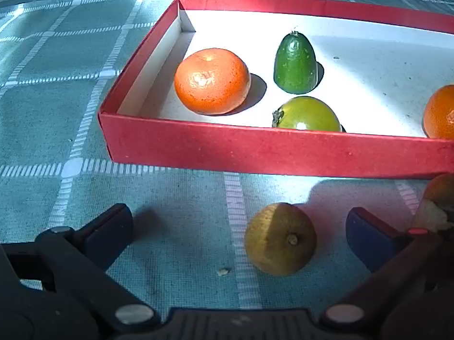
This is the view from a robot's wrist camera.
**Question:** Of the statements the green avocado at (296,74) is nearer or the yellowish fruit at (280,237) is nearer, regarding closeness to the lens, which one is an error?
**Answer:** the green avocado is nearer

**Question:** Is pulling the green avocado to the left in the photo a way to move it away from the orange at (213,78)?
**Answer:** no

**Question:** Relative to the green avocado, is steering to the right a move toward or away from it?
**Answer:** toward

**Question:** Suppose a sound pulse were emitted from the camera. Which would it hit later, the yellowish fruit at (280,237) or the green avocado?
**Answer:** the green avocado

**Question:** Suppose each object is pasted where the other one was. Is the orange at (213,78) now to the right or left of the cut green fruit at (301,113)?
**Answer:** right

